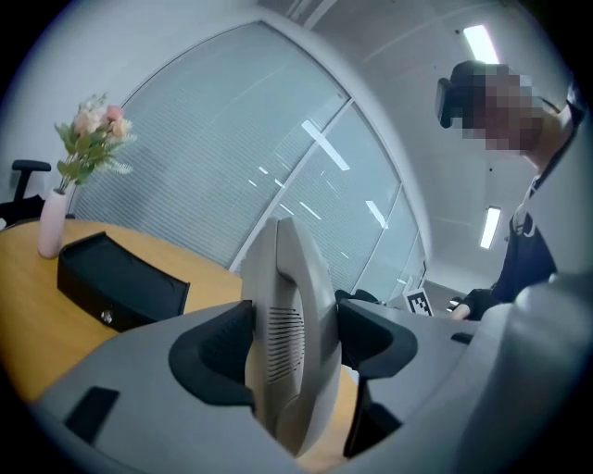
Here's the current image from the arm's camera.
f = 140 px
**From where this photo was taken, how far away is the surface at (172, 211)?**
~55.8 cm

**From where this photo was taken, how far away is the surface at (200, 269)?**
~51.6 cm

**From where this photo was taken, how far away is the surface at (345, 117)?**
~89.8 cm

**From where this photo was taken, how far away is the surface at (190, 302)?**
~31.3 cm

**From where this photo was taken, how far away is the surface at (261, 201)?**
~76.1 cm

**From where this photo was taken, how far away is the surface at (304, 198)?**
~87.2 cm

